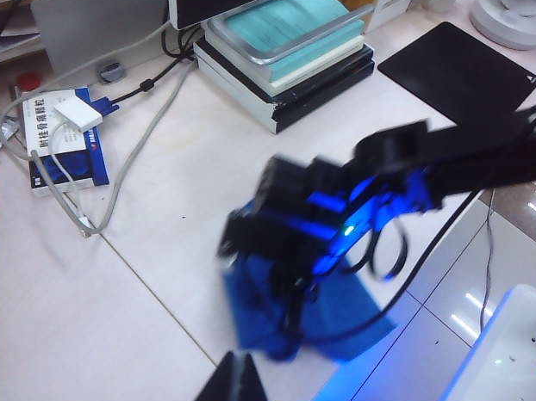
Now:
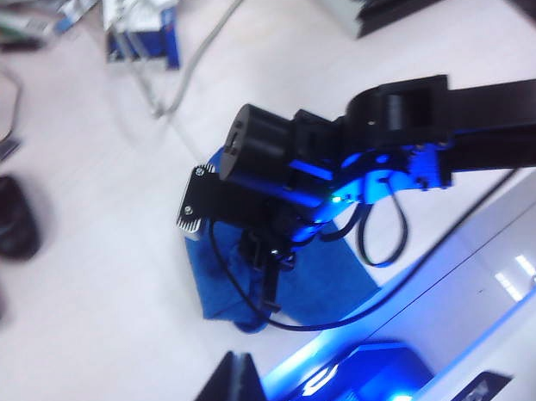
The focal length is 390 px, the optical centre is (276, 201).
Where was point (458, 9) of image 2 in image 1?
[359, 98]
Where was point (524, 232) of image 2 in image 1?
[463, 275]
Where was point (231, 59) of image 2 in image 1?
[159, 168]
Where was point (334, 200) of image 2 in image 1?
moved
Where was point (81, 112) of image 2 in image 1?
[5, 242]
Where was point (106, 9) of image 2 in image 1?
[28, 134]
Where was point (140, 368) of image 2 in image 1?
out of view
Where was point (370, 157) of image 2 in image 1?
moved
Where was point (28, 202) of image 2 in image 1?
out of view
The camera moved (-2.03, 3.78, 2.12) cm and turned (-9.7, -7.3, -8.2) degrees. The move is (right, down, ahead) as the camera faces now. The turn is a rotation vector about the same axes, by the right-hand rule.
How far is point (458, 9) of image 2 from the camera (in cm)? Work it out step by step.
Match in image 1: (359, 98)
Lens distortion: small
Without the rotation = (359, 98) rotated by (9.7, 7.3, 8.2) degrees = (440, 36)
Disparity in y = 36 - 9 = 27 px
Pixels from centre = 36 - 201 = -165 px
Depth = (focal length * move down - pixels from centre * move ahead) / disparity = (390 * 3.78 - (-165) * 2.12) / 27 = (1474.2 - (-349.8)) / 27 = 1824 / 27 = 67.6 cm
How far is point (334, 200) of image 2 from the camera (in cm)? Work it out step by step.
Match in image 1: it moved, so can't triangulate
Estimated depth: about 28.5 cm
